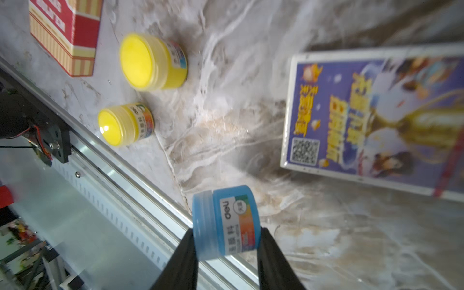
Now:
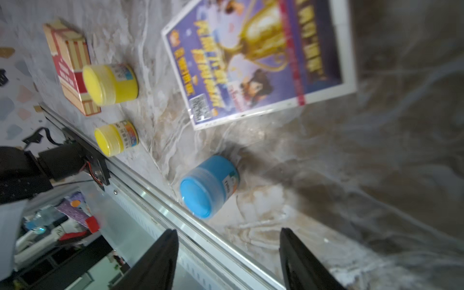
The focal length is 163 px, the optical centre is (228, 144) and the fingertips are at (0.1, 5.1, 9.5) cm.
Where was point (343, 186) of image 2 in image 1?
[400, 247]
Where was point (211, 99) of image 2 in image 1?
[328, 150]
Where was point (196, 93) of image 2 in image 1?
[307, 136]
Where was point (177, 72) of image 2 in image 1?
[291, 105]
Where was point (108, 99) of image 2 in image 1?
[156, 85]
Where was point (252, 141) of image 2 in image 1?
[327, 188]
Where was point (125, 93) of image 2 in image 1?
[171, 82]
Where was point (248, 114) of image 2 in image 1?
[368, 181]
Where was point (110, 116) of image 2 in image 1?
[111, 88]
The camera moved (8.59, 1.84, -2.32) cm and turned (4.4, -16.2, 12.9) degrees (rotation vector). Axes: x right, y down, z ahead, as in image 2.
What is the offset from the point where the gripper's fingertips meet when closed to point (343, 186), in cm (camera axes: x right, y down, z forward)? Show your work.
Match in image 1: (400, 247)
Lens distortion: small
With the camera's turn undone = (400, 247) rotated by (-4.4, 16.2, -12.9) degrees = (605, 255)
Disparity in x = 605 − 343 = 262 px
Pixels from centre = 605 − 228 = 377 px
Depth = (focal length × move right − pixels from centre × move ahead) ÷ disparity = (163 × 8.59 − 377 × (-2.32)) ÷ 262 = (1400.17 − (-874.64)) ÷ 262 = 2274.81 ÷ 262 = 8.7 cm
Right of the camera = (x − centre x) × depth ÷ focal length = (343 − 228) × 8.7 ÷ 163 = 6.1 cm
Down from the camera = (y − centre y) × depth ÷ focal length = (186 − 144) × 8.7 ÷ 163 = 2.2 cm
From the fingertips = (right, down, depth) − fingertips = (6.1, 2.2, 8.7) − (0.1, 5.1, 9.5) = (6.0, -2.9, -0.8) cm
Is that point where the fingertips would close? no
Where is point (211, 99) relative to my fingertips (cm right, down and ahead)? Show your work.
Match in image 1: (328, 150)
Lens distortion: small
With the camera's turn undone = (328, 150) rotated by (-4.4, 16.2, -12.9) degrees = (407, 131)
Disparity in x = 407 − 211 = 196 px
Pixels from centre = 407 − 228 = 179 px
Depth = (focal length × move right − pixels from centre × move ahead) ÷ disparity = (163 × 8.59 − 179 × (-2.32)) ÷ 196 = (1400.17 − (-415.28)) ÷ 196 = 1815.45 ÷ 196 = 9.3 cm
Right of the camera ≈ -1.0 cm
Down from the camera ≈ -2.4 cm
From the fingertips = (right, down, depth) − fingertips = (-1.0, -2.4, 9.3) − (0.1, 5.1, 9.5) = (-1.1, -7.5, -0.2) cm
Is that point where the fingertips would close? no
